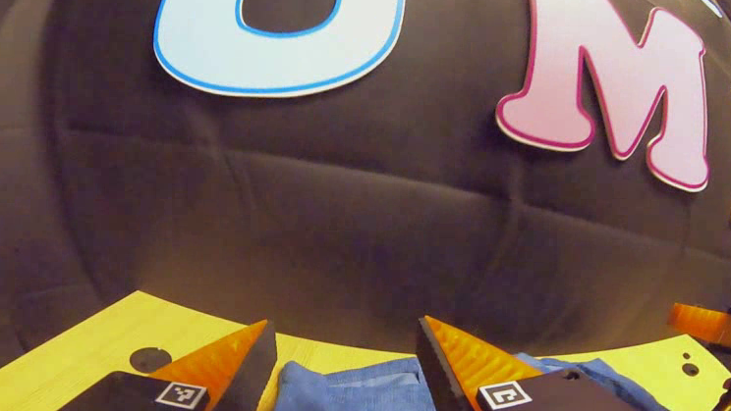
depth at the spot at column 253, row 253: 13.6 in.
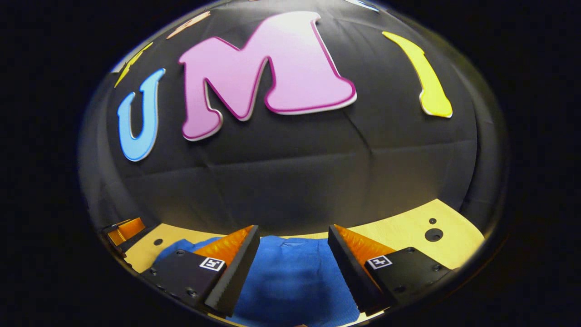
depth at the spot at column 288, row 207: 11.6 in.
